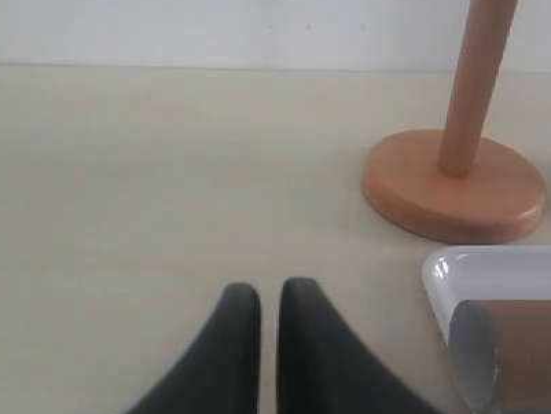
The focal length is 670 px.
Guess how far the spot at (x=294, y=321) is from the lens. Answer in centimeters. Roughly 10.0cm.
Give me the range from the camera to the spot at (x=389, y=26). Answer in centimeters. Depth: 66.2cm.
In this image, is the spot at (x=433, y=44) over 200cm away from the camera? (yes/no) No
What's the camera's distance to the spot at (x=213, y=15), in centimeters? 64.4cm or so.
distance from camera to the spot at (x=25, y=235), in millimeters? Roughly 439mm from the viewpoint.
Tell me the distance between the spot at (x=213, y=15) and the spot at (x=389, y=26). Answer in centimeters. Looks like 17.3cm.
